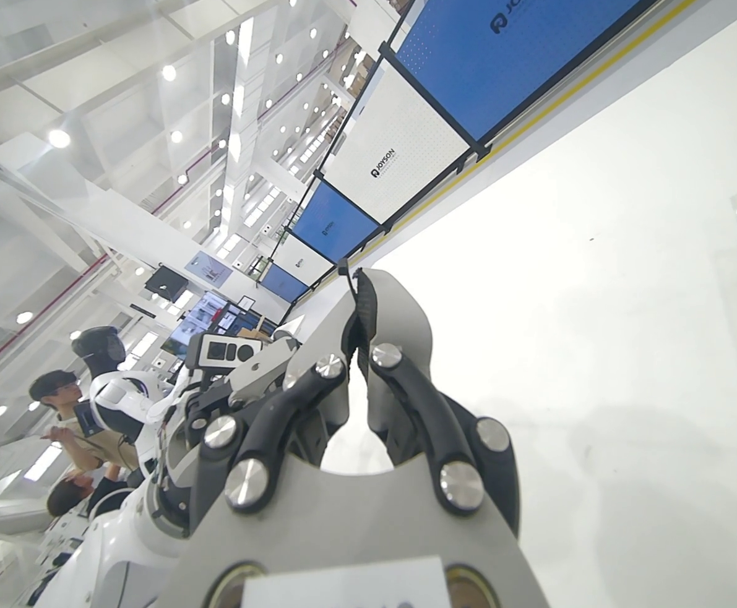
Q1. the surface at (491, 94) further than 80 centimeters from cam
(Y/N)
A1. Y

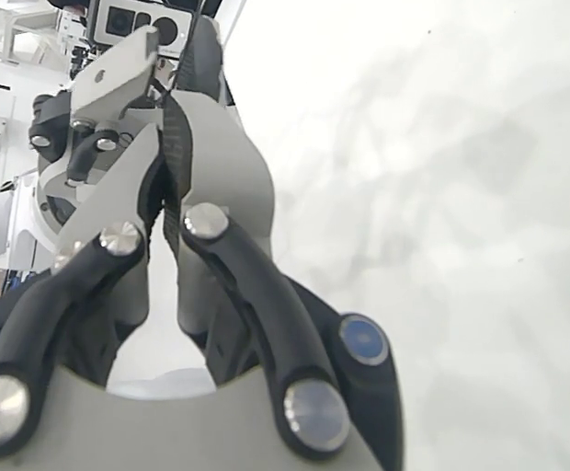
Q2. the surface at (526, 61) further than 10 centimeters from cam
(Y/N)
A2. Y

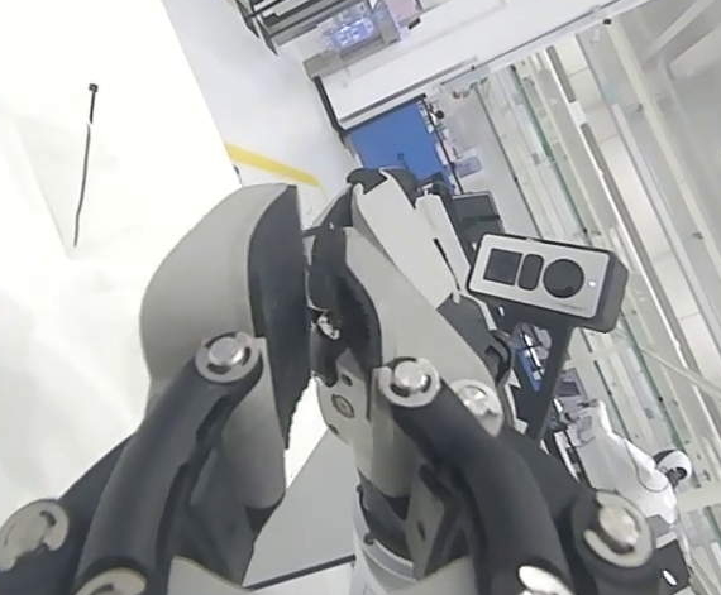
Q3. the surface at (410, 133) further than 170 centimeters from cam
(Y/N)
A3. Y

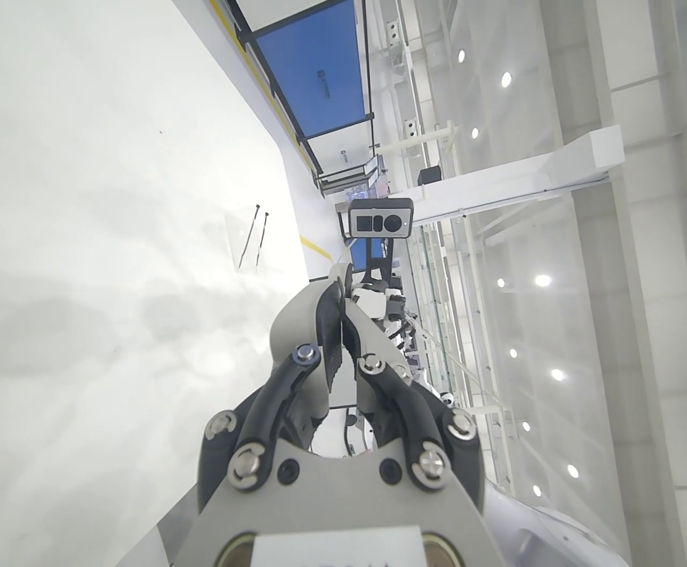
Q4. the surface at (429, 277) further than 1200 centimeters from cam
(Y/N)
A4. N

